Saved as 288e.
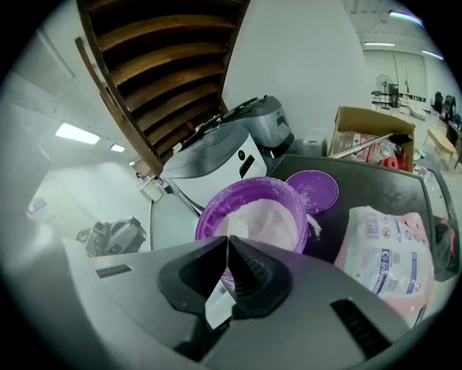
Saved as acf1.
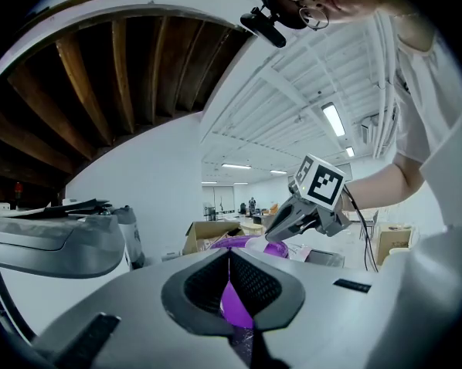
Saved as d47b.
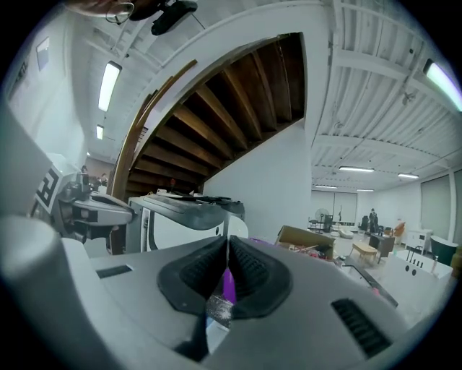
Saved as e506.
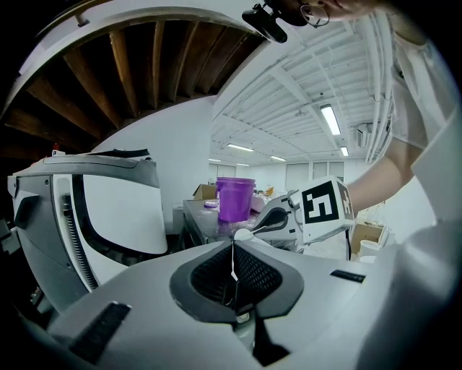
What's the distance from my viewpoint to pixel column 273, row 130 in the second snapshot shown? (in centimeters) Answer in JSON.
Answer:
{"estimate_cm": 249.5}
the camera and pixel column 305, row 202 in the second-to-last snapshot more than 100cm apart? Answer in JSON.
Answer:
{"estimate": true}
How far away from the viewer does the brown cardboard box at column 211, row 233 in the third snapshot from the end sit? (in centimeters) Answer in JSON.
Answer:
{"estimate_cm": 108.4}
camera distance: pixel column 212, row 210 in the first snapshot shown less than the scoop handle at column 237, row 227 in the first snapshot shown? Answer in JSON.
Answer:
{"estimate": false}
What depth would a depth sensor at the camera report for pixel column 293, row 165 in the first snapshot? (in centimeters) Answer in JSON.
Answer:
{"estimate_cm": 40.7}
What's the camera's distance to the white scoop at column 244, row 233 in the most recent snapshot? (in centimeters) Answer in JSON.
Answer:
{"estimate_cm": 24.7}
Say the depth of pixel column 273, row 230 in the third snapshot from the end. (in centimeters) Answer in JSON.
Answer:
{"estimate_cm": 22.9}
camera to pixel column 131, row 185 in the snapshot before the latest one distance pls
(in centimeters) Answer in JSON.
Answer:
{"estimate_cm": 127.4}
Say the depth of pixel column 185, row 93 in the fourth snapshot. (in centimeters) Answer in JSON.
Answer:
{"estimate_cm": 125.8}
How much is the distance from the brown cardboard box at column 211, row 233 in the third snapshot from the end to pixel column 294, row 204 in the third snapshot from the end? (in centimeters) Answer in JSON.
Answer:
{"estimate_cm": 102.5}
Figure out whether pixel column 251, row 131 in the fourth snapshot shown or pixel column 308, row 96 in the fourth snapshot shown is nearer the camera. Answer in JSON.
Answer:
{"estimate": "pixel column 308, row 96 in the fourth snapshot shown"}
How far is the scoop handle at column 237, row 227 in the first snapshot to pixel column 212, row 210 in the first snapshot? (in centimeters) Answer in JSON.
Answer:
{"estimate_cm": 8.9}
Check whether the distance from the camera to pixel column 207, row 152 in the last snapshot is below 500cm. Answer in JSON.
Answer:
{"estimate": true}
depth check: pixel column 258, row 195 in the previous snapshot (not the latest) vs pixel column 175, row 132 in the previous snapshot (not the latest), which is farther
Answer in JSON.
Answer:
{"estimate": "pixel column 258, row 195 in the previous snapshot (not the latest)"}
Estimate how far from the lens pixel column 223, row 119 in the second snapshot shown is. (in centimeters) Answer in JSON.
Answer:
{"estimate_cm": 208.3}
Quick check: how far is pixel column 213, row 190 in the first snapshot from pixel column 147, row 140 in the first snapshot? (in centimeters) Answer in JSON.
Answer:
{"estimate_cm": 116.7}
